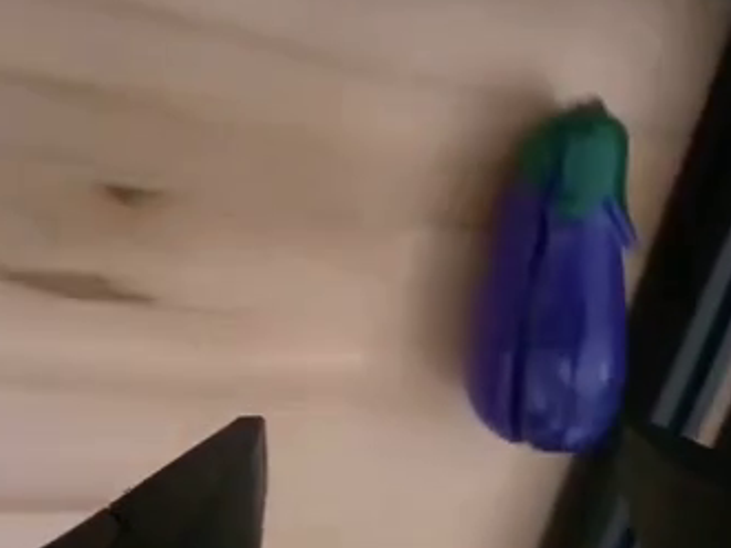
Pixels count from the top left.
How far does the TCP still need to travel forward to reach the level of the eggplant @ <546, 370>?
approximately 4.8 cm

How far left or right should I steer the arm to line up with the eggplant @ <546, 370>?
2.8 cm to the right

